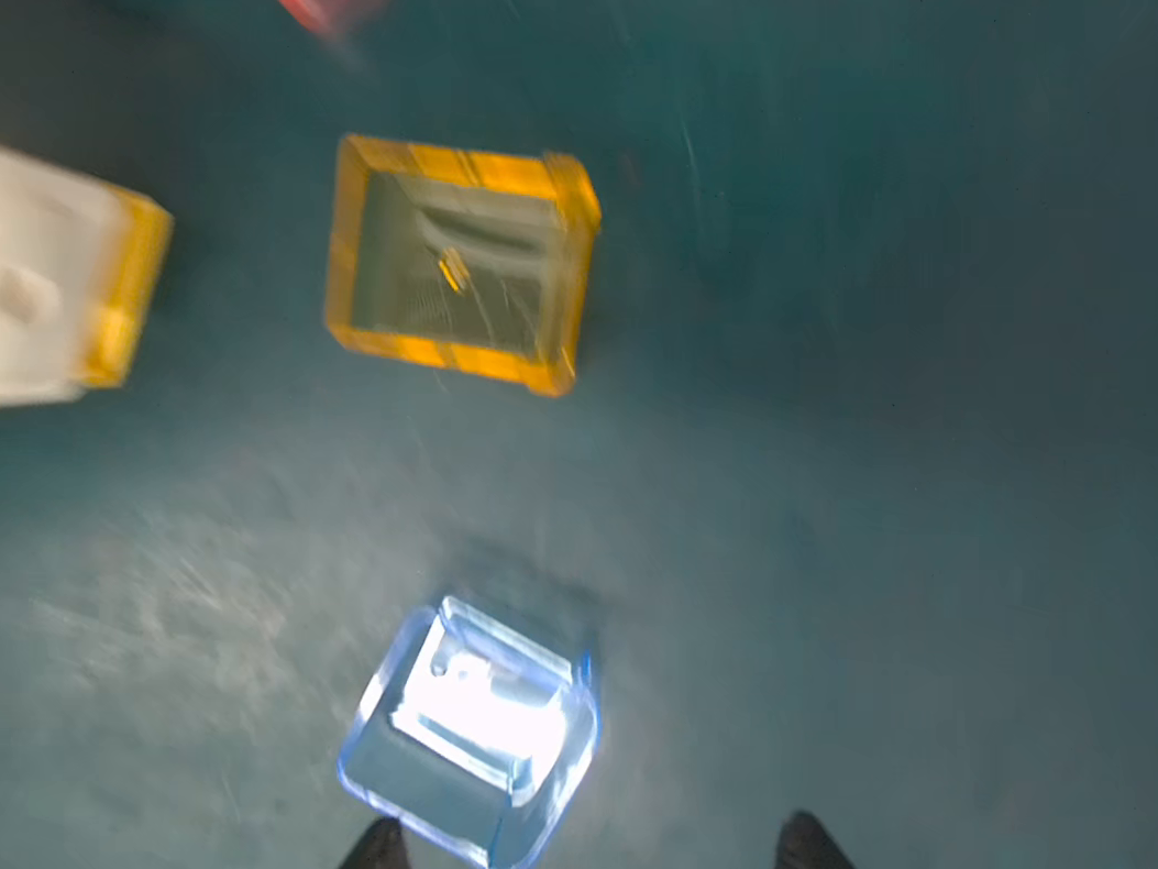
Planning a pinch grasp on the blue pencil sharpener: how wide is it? 0.07 metres.
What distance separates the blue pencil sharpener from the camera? 0.22 metres.
